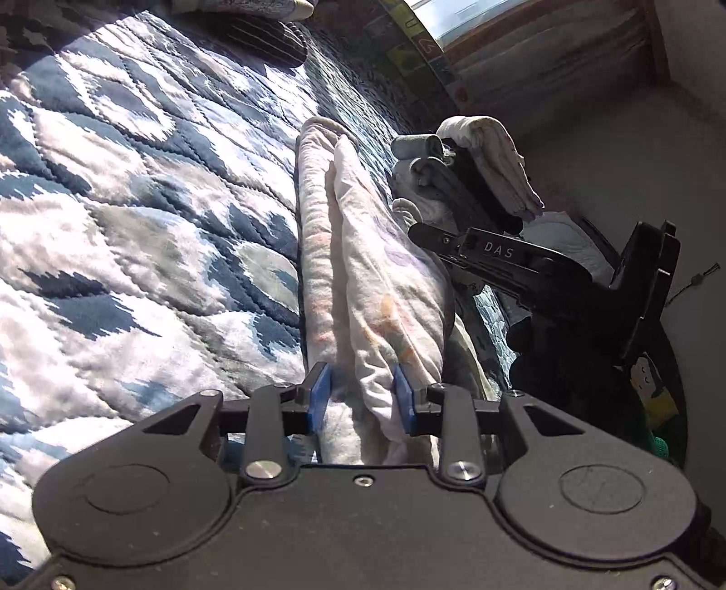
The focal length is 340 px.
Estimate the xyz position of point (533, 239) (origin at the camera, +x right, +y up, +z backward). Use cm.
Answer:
(60.4, 18.9, -109.2)

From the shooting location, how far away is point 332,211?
214 millimetres

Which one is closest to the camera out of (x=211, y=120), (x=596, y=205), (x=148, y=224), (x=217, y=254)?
(x=148, y=224)

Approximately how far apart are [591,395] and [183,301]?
0.219m

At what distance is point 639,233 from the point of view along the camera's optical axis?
0.148 metres

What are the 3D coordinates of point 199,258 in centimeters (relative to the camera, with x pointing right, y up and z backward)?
(-7.3, 1.5, -13.8)

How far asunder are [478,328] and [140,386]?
53.3cm

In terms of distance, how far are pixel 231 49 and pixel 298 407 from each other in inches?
14.80

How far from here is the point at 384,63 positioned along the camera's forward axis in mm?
1451

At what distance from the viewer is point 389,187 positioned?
0.510m

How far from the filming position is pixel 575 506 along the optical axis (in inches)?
1.71

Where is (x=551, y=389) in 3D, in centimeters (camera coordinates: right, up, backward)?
(11.6, -6.0, -18.0)

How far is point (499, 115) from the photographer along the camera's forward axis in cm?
168.8

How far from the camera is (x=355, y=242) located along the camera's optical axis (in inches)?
7.34

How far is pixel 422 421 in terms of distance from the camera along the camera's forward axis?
0.097 metres

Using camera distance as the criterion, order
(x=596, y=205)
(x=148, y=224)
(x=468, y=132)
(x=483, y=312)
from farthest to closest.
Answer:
1. (x=596, y=205)
2. (x=483, y=312)
3. (x=468, y=132)
4. (x=148, y=224)

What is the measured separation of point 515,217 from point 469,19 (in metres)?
1.562

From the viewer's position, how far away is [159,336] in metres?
0.105

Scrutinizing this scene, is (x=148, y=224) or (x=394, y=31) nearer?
(x=148, y=224)

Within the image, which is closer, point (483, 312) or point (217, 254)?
point (217, 254)

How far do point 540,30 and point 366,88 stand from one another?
113.0cm

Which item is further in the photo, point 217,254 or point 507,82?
point 507,82

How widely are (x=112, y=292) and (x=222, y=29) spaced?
0.359 meters
